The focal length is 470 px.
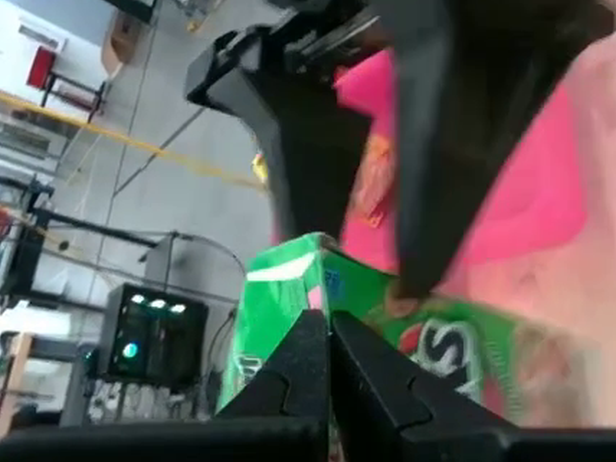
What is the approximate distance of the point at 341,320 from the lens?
100 millimetres

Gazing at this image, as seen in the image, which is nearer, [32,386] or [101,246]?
[32,386]

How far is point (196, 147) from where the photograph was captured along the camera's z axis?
3.341 m

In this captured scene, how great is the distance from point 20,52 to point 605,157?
21.603 feet

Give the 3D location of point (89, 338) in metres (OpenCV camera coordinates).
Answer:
(-1.204, 0.596, 2.481)

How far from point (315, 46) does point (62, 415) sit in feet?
8.718

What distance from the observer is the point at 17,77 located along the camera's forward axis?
544.8 centimetres

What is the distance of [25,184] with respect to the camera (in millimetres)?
2388

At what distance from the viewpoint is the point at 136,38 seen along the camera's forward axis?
6057mm

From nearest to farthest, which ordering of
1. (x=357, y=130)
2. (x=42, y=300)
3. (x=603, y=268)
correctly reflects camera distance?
(x=357, y=130) < (x=603, y=268) < (x=42, y=300)

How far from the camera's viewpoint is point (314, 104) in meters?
0.166

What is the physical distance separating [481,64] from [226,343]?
7.359 feet

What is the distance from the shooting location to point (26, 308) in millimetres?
2852

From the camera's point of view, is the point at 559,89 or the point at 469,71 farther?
the point at 559,89

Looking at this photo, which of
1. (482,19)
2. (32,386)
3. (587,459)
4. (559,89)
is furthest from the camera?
(32,386)

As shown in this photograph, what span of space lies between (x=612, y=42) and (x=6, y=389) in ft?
8.263

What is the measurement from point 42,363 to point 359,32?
300.5 centimetres

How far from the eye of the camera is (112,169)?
4.987 meters

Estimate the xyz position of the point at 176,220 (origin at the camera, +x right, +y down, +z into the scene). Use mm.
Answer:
(-933, -69, 3248)

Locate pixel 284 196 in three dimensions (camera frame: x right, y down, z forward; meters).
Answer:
(-0.008, -0.011, 0.150)

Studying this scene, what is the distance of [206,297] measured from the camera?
2538 mm

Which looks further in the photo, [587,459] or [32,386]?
[32,386]

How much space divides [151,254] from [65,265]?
2.693 ft
